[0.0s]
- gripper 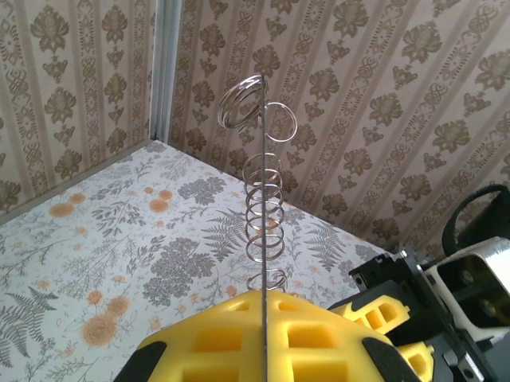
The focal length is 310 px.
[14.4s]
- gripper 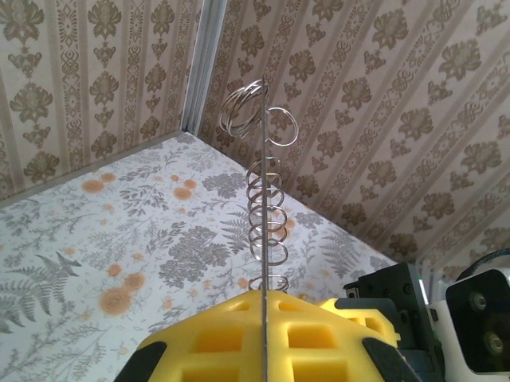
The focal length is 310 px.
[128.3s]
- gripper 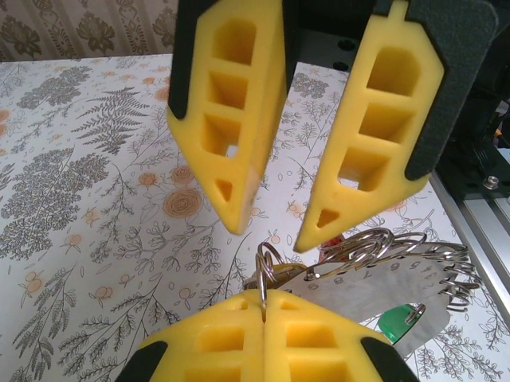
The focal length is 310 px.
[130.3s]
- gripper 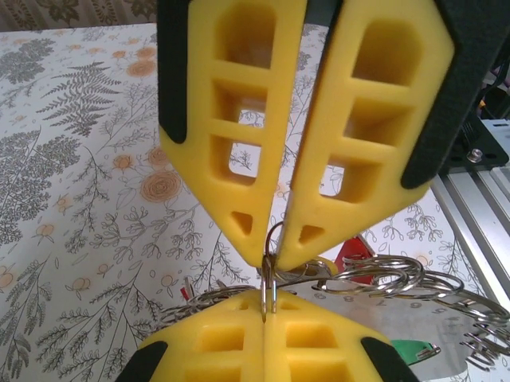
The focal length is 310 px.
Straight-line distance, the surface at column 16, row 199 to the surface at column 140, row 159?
around 12.0 cm
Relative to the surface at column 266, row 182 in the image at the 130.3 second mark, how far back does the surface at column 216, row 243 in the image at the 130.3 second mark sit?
around 19.5 cm
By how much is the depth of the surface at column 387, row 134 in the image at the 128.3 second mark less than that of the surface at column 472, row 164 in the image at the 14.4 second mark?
54.8 cm
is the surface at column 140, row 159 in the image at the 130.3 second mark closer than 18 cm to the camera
no
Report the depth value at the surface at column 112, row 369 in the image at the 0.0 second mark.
around 41.4 cm
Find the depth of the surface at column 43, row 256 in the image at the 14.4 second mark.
around 49.1 cm
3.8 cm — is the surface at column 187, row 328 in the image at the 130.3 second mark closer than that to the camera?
no
